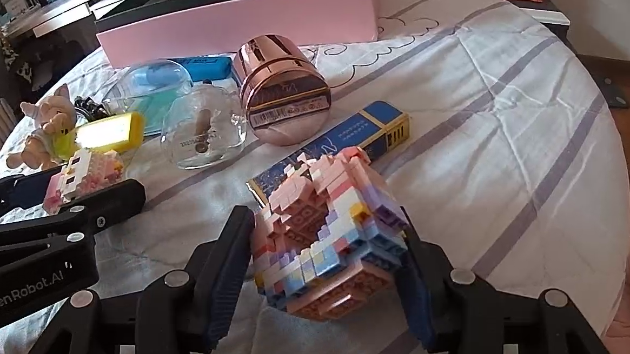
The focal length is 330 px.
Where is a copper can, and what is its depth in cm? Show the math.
Position in the image: (285, 97)
Endpoints: (243, 110), (314, 67)
Apparent span = sqrt((314 - 243)^2 + (110 - 67)^2) = 83 px
Real span ≈ 4.0 cm
Distance from the camera = focal length * real span / apparent span = 330 * 4.0 / 83 = 15.9 cm
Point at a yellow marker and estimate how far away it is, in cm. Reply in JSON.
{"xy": [120, 134], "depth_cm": 16.6}
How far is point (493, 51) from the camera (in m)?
0.205
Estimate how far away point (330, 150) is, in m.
0.146
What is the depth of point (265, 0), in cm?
23.9
